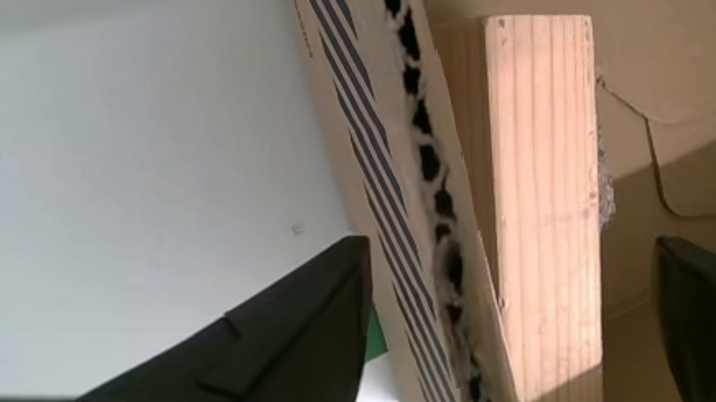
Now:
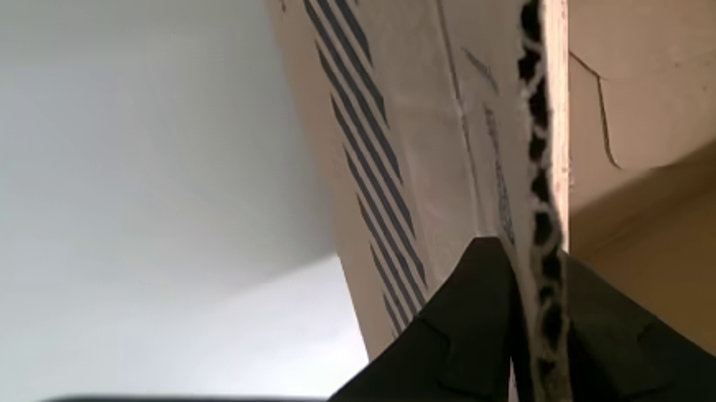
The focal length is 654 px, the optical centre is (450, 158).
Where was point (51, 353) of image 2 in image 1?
[5, 315]
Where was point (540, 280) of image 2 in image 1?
on the gripper
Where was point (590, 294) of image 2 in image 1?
on the gripper
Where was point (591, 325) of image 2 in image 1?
on the gripper
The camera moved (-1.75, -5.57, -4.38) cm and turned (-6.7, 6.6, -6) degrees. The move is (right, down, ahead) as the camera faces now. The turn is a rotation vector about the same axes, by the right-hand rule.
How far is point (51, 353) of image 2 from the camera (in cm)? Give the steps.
Same point in image 1: (5, 315)
Lens distortion: small
Corrected for the turn = (5, 315) rotated by (6.7, -6.6, 6) degrees = (-117, 192)
Disparity in x = -117 − 51 = -168 px
Pixels from centre = -117 − 450 = -567 px
Depth = (focal length × move right − pixels from centre × move ahead) / disparity = (654 × (-1.75) − (-567) × (-4.38)) / (-168) = (-1144.5 − 2483.46) / (-168) = -3627.96 / (-168) = 21.6 cm
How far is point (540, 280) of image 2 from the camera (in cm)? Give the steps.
Same point in image 1: it moves with the camera, so can't triangulate
Depth by eye ≈ 7.2 cm
